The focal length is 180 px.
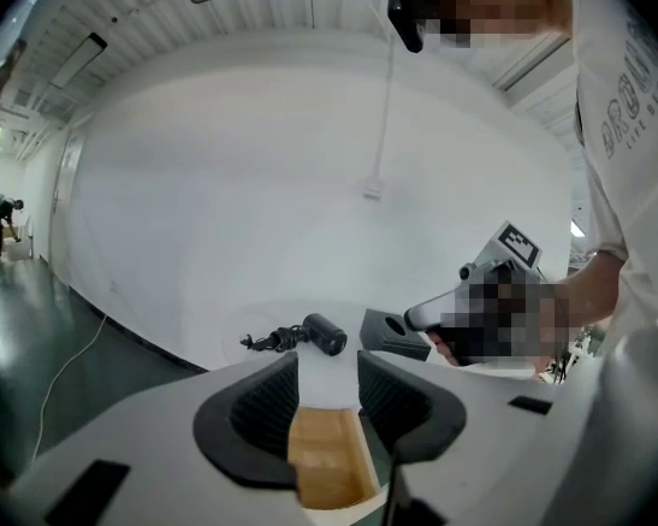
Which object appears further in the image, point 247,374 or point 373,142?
point 373,142

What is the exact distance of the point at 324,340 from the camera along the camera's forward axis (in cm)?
41.1

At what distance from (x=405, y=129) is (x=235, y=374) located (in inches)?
44.89

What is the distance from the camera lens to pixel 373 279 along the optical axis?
86.8 cm

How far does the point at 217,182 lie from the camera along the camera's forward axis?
820 mm

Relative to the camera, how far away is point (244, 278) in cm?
87.0

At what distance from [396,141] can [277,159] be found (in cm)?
61.1

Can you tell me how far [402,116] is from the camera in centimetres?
78.4

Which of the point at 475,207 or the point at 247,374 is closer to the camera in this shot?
the point at 247,374

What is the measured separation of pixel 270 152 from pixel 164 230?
774 mm

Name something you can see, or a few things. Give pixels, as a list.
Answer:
- drawer [327,471]

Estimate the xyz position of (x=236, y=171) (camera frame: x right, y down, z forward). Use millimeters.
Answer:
(-475, -474, 815)

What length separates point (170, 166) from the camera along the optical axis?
2.633 feet

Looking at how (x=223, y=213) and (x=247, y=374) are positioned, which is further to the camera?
(x=223, y=213)

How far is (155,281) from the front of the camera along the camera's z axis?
875 mm

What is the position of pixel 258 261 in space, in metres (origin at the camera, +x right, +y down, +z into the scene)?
(-0.352, -0.006, 0.862)

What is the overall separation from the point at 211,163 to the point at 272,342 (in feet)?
3.243

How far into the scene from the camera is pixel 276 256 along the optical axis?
0.859m
